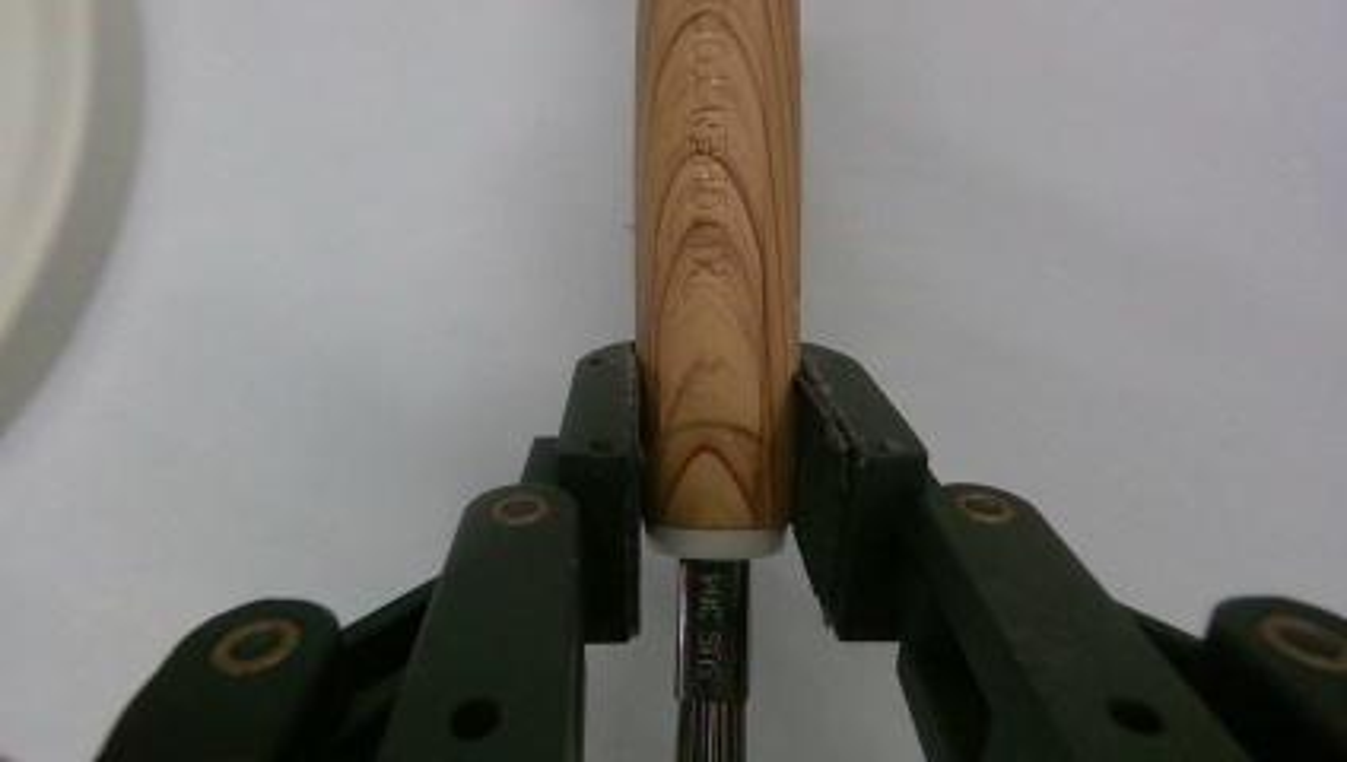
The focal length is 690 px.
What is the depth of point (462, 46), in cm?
13.8
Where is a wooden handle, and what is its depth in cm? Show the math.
Location: (716, 46)
Edge pixels: (640, 265), (798, 265)
Size in the image = 798 - 640 = 158 px
Real size ≈ 2.1 cm
Distance from the camera = focal length * real size / size in the image = 690 * 2.1 / 158 = 9.2 cm
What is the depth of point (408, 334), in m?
0.132
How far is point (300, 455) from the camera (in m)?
0.130
